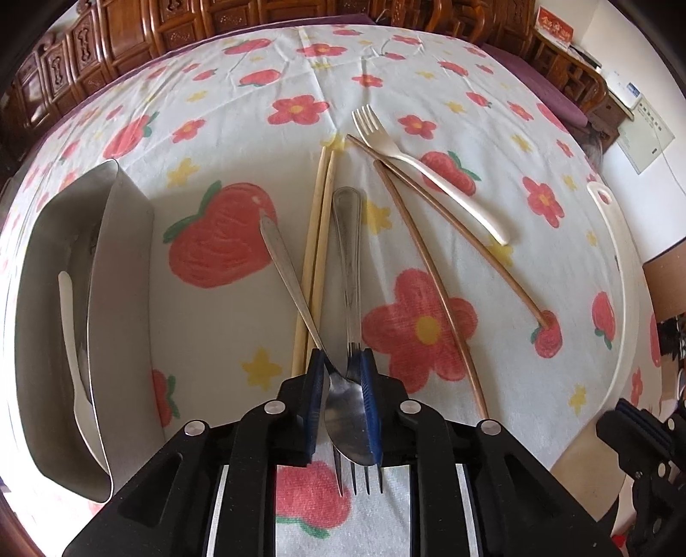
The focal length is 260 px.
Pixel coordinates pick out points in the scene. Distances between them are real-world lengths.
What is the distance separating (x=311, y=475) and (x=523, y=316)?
162mm

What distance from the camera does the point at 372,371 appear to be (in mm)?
100

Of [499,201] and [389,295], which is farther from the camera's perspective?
[499,201]

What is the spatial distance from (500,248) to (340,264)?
115 millimetres

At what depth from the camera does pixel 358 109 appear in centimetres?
18.1

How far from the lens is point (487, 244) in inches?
6.33

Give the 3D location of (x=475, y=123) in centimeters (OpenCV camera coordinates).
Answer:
(13.8, -17.6, 20.8)

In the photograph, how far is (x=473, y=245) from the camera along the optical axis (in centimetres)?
15.9

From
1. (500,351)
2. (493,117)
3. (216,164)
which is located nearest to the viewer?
(500,351)

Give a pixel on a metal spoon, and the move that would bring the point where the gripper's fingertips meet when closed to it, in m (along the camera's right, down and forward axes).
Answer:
(343,411), offset (0.001, 0.023, -0.014)

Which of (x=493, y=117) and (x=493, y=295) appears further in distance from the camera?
(x=493, y=117)

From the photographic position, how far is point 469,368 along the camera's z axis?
13.4 cm

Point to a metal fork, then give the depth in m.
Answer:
[350,274], 0.148 m

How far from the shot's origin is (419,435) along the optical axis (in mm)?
63

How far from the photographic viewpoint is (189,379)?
0.409ft

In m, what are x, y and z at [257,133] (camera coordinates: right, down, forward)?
(-0.071, -0.132, 0.183)

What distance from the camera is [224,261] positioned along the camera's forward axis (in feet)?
0.482

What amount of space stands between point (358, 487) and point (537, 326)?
0.502ft

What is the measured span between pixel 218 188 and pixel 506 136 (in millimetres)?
288
